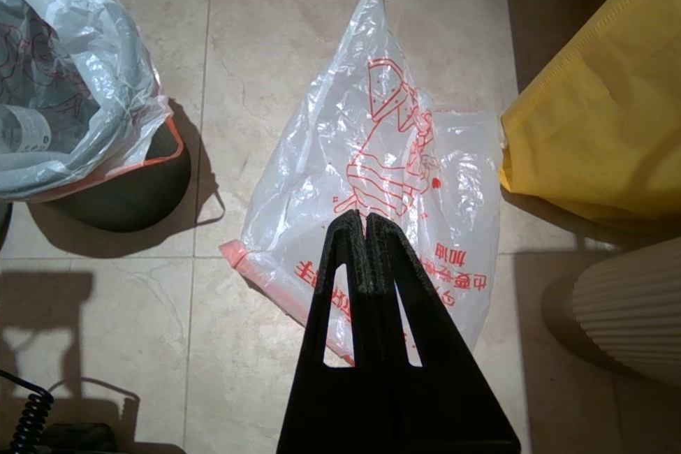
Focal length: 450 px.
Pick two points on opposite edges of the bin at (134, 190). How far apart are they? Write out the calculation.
True span ≈ 17.6 cm
Endpoints: (86, 224), (189, 152)
Apparent span = sqrt((189 - 86)^2 + (224 - 152)^2) = 126 px
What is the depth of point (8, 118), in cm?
51.8
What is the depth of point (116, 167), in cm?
46.5
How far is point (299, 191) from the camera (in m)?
0.62
